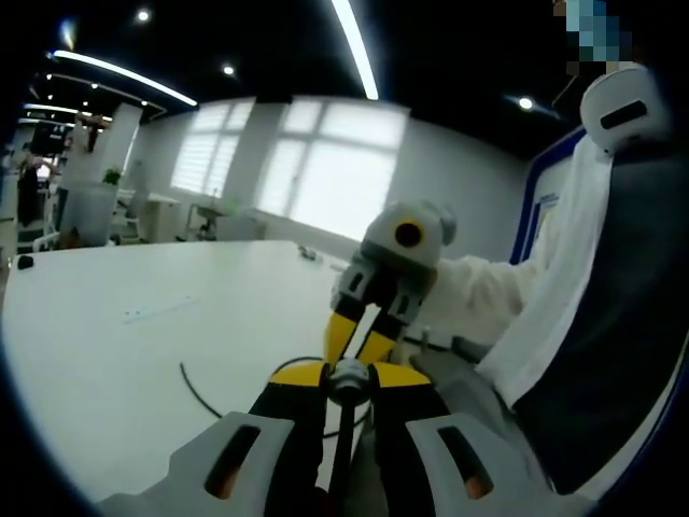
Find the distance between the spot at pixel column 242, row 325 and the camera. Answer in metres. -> 0.57 metres
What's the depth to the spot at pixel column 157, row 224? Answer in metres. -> 2.26 metres
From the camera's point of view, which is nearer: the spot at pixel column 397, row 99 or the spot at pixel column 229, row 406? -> the spot at pixel column 229, row 406
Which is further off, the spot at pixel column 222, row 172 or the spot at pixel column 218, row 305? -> the spot at pixel column 222, row 172
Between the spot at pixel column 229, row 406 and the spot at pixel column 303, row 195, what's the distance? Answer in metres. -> 2.55 metres
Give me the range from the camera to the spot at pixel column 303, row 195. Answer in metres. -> 2.61 metres
